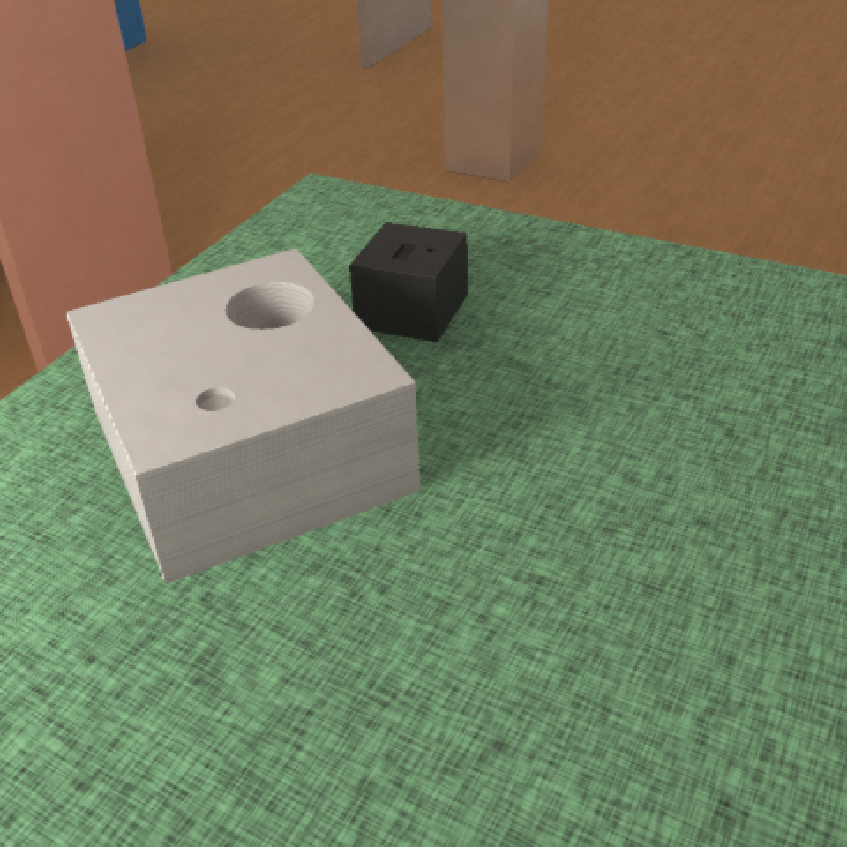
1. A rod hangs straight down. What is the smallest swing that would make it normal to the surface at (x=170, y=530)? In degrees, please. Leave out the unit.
90
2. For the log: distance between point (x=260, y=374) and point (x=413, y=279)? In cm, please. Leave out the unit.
16.1
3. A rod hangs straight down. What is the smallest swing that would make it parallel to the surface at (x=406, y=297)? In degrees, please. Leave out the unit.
0
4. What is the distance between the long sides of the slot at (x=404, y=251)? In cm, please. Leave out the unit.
1.0
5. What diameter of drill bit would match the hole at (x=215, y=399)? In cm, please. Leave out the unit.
1.9
